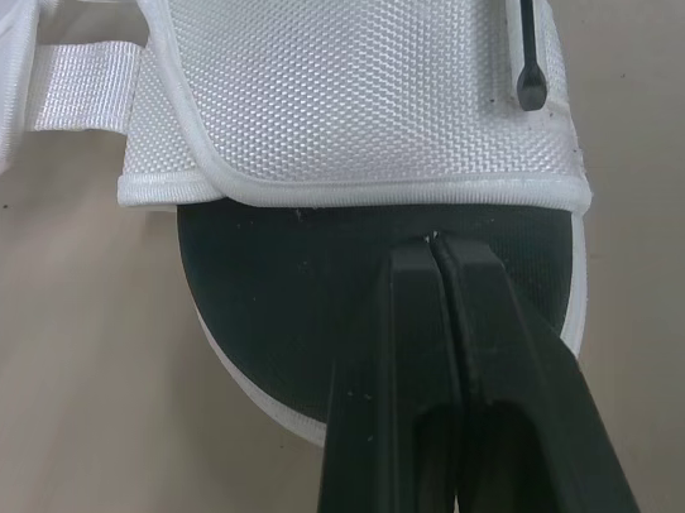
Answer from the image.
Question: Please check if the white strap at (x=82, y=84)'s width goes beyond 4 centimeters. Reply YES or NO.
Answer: NO

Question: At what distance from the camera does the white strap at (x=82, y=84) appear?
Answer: Roughly 0.122 meters.

